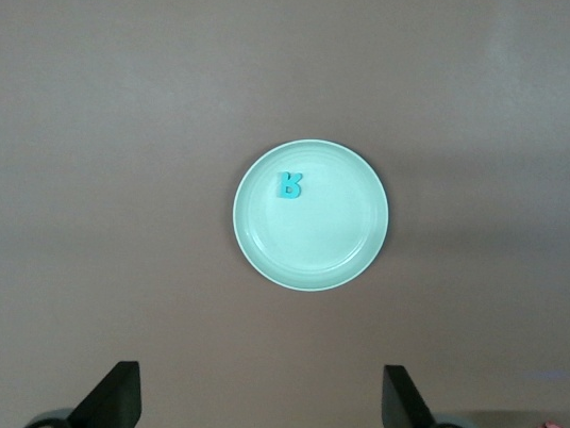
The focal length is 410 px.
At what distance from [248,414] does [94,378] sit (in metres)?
0.245

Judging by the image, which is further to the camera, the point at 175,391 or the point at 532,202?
the point at 175,391

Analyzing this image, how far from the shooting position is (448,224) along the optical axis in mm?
554

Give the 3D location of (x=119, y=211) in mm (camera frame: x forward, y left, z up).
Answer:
(572, 229, 3)

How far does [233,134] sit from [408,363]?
41.2 centimetres

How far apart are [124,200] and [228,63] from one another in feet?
0.757

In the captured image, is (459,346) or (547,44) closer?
(547,44)

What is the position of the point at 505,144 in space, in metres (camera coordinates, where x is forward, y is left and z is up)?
(0.531, -0.285, 0.090)

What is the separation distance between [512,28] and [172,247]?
51.9 cm

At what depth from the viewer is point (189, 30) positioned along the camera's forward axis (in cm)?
52.2

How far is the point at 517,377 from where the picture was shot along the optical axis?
593 millimetres

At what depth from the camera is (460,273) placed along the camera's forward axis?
0.566m

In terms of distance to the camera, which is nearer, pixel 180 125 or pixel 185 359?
pixel 180 125

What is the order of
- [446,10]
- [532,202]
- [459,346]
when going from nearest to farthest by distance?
[446,10] < [532,202] < [459,346]

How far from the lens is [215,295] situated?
1.935ft

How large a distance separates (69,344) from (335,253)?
16.71 inches

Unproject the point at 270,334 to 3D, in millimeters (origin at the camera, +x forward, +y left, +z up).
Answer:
(598, 21, -177)

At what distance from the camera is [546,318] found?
1.883 ft

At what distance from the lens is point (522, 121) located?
1.721ft

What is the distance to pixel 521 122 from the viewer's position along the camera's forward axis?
20.67 inches

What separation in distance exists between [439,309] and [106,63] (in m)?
0.557

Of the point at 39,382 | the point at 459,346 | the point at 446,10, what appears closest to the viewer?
the point at 446,10

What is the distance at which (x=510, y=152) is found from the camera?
53.3cm
